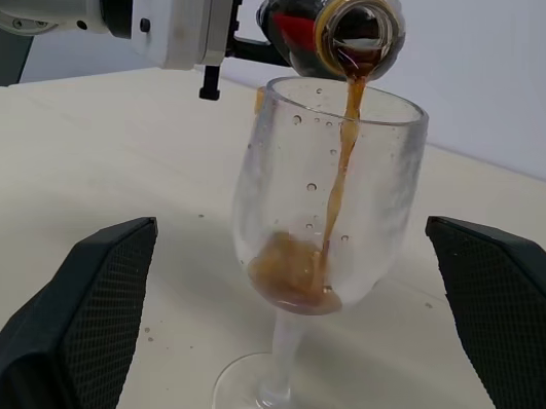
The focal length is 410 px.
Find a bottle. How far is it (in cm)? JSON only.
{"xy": [330, 11], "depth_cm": 14.8}
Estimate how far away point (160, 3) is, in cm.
17.5
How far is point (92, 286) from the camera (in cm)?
6.6
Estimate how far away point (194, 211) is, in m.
0.367
